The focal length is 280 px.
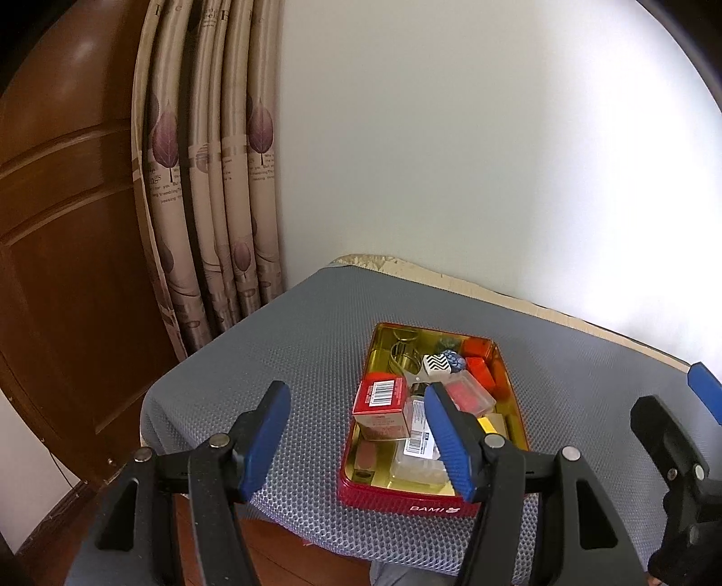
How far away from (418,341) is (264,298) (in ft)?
2.121

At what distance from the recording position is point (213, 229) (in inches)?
25.71

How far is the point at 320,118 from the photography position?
0.606 meters

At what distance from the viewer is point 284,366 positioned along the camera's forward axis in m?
0.368

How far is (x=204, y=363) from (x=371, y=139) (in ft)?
1.958

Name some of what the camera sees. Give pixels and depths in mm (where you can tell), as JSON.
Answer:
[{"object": "brown wooden door", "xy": [68, 226]}, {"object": "red tin box", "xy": [406, 503], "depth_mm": 183}, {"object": "barcode", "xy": [379, 397], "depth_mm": 231}]

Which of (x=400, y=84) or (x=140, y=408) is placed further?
(x=140, y=408)

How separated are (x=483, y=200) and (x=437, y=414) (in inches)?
22.96

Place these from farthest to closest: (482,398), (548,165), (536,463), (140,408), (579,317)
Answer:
(140,408), (579,317), (548,165), (482,398), (536,463)

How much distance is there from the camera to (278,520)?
20.5 cm

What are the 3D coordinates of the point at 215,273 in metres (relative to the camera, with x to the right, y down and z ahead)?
(-0.388, -0.095, 0.688)

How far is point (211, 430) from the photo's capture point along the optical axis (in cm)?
26.6

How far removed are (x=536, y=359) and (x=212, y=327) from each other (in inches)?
32.46

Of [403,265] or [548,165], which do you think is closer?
[548,165]

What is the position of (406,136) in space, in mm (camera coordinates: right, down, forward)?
(114, -396, 543)

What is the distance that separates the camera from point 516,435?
0.765ft

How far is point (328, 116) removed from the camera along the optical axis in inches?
23.38

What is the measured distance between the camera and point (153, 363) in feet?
2.243
